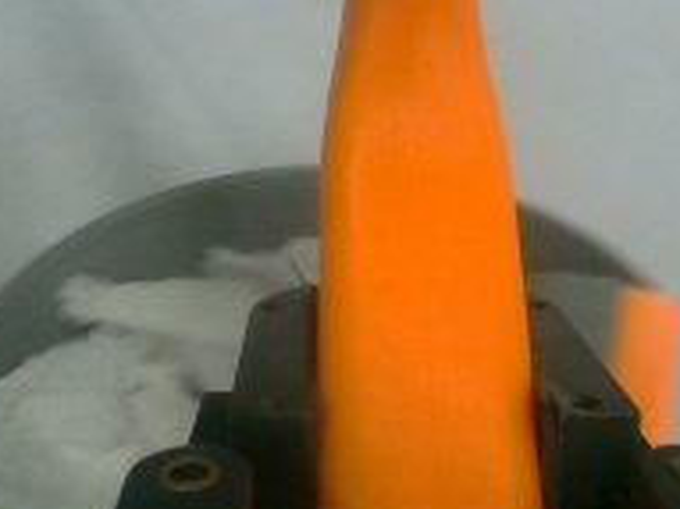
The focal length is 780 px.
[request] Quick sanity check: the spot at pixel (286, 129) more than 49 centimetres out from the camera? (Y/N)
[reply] N.
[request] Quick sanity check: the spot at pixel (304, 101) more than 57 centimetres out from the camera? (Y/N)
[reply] N.
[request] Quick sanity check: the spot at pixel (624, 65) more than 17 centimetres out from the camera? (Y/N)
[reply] Y.
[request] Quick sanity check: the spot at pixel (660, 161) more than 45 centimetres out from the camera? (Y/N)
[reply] N.
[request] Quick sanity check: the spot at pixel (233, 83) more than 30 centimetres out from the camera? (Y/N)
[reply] N.
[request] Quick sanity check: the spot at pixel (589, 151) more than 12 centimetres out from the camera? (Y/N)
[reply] Y.
